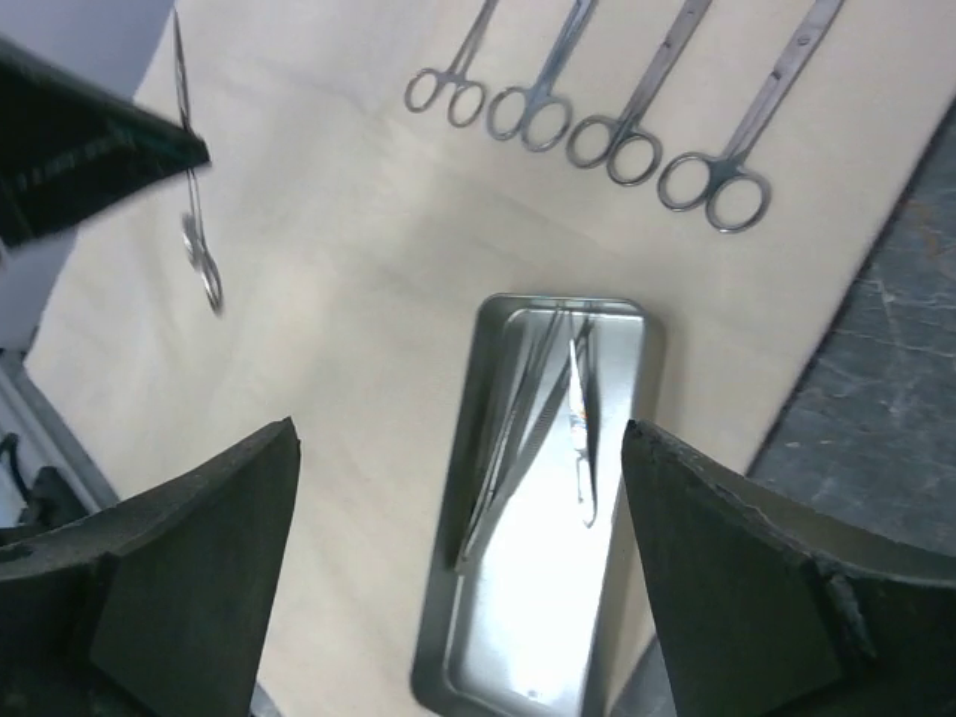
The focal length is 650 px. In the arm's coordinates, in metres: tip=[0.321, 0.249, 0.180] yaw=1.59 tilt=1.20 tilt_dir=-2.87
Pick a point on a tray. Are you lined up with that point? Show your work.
Tray: pixel (510, 616)
Going straight down, the gripper lands at: (659, 473)
Offset right in the picture: about -0.077 m
Offset up in the picture: about -0.067 m
Picture right, in the arm's axes = (cos(yaw), sin(yaw)) = (cos(1.59), sin(1.59)) = (-0.019, 1.000)
Picture up, in the arm's axes = (-sin(yaw), cos(yaw)) = (-1.000, -0.019)
Move = offset right * picture right + offset up * picture up = -0.077 * (-0.019, 1.000) + (-0.067) * (-1.000, -0.019) = (0.068, -0.076) m
Goal = tip + move = (0.321, 0.249) + (0.068, -0.076) = (0.389, 0.173) m
Length of the move = sqrt(0.068^2 + (-0.076)^2) = 0.102 m
Lined up (within 0.02 m)? 0.102 >= 0.02, so no
